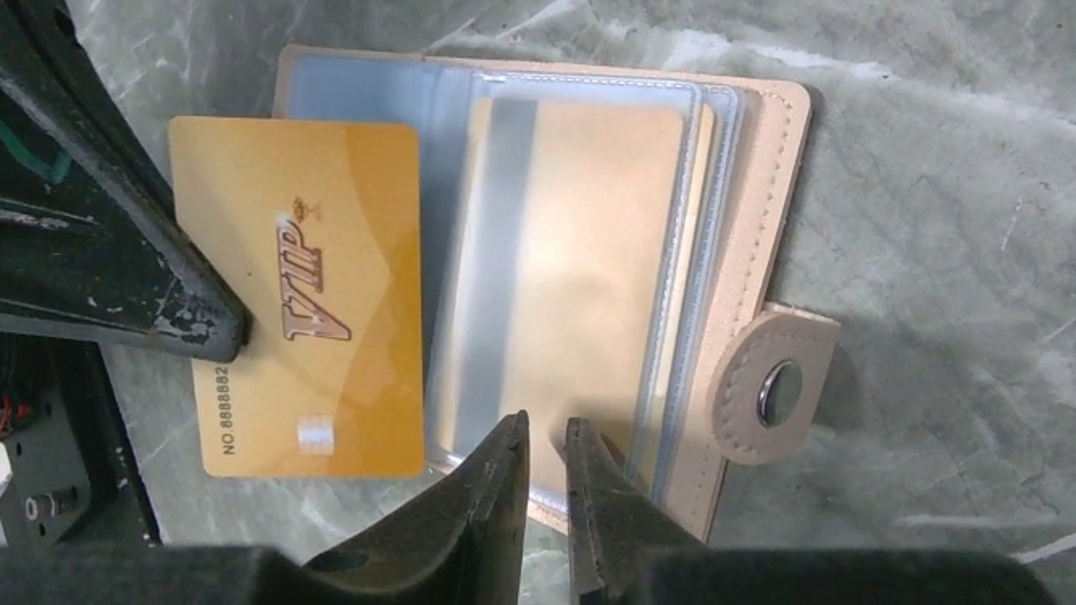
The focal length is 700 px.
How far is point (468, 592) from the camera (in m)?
0.071
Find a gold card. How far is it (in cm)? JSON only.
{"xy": [296, 187], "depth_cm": 15.5}
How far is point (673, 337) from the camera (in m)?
0.142
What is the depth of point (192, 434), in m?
0.257
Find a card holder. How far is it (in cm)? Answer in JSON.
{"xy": [689, 413], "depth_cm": 14.3}
